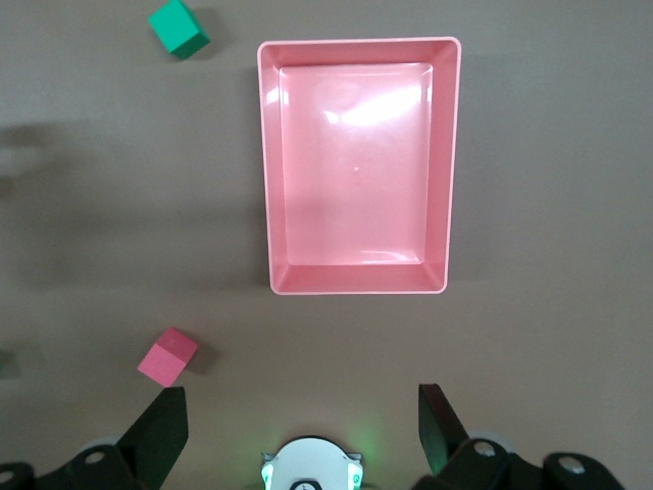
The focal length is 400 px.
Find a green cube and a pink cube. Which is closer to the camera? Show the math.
Green cube: at (176, 25), depth: about 50.6 cm
Pink cube: at (168, 356), depth: about 62.5 cm
Comparison: 50.6 < 62.5
Answer: green cube
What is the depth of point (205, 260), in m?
0.643
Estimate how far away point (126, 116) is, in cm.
58.7
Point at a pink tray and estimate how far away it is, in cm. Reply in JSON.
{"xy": [359, 112], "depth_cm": 57.4}
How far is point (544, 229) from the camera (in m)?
0.609
